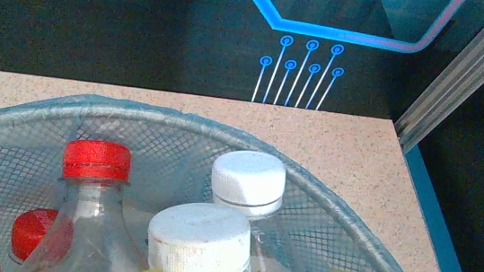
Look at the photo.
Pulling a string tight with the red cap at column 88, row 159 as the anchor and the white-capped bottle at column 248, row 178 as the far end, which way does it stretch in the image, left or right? Right.
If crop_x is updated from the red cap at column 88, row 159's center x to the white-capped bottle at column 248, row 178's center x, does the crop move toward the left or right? Right.
